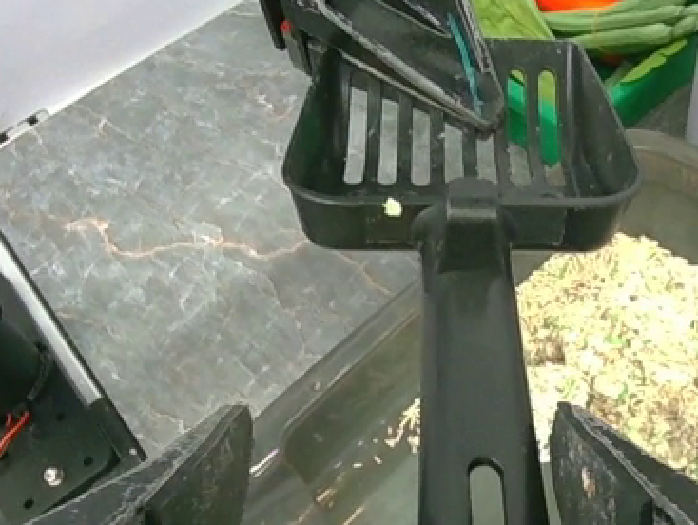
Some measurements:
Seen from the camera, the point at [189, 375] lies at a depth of 48.5 centimetres.
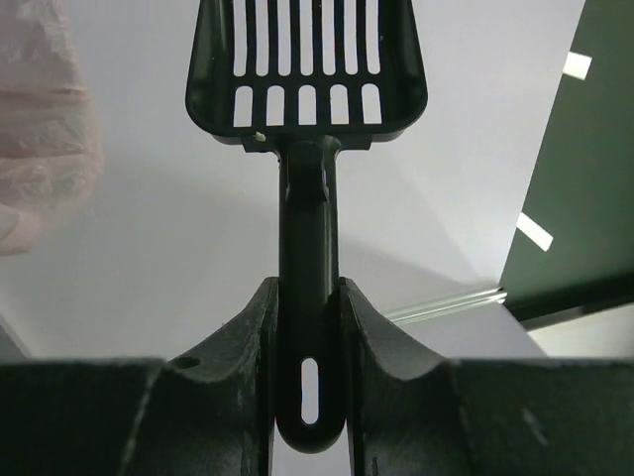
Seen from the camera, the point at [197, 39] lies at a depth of 15.9 centimetres.
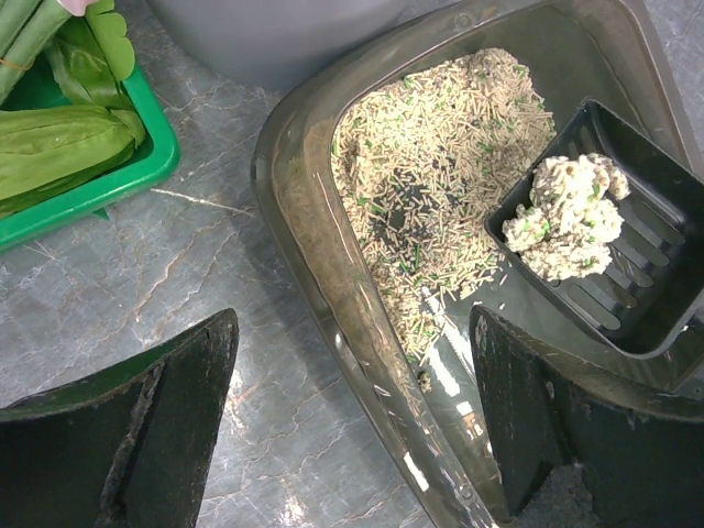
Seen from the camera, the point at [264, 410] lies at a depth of 29.6 centimetres.
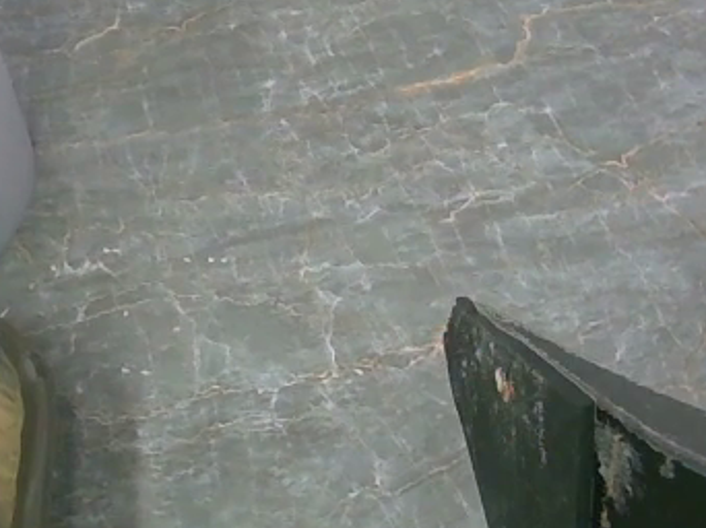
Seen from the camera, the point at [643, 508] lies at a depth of 8.8 centimetres.
